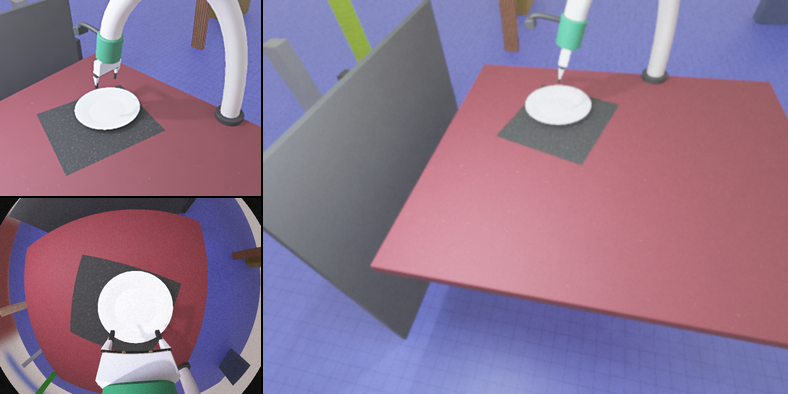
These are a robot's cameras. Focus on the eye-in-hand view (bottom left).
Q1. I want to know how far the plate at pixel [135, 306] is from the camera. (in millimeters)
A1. 262 mm

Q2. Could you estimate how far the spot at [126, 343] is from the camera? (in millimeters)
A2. 288 mm

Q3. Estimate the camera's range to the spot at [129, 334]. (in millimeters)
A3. 269 mm

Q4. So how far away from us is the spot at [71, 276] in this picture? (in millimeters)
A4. 261 mm

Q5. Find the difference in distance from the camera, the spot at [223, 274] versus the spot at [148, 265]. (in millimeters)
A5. 617 mm

